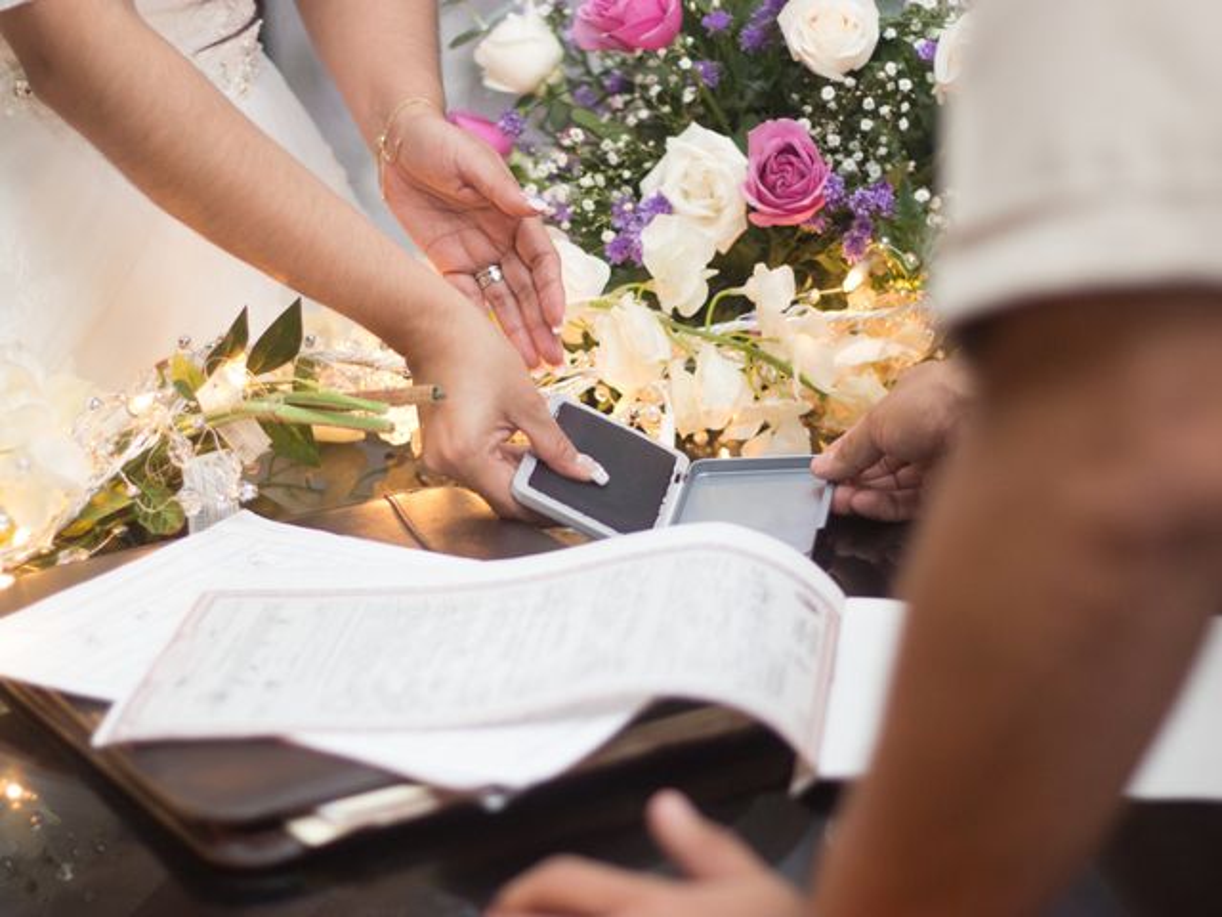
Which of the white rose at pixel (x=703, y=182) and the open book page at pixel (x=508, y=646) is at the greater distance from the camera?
white rose
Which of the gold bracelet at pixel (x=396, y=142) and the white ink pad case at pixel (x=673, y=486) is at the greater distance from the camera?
gold bracelet
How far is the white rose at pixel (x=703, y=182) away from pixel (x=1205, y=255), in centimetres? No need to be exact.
60
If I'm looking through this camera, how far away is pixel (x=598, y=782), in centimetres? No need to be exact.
80
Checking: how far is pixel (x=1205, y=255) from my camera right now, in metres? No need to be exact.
0.57
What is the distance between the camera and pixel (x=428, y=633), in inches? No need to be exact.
33
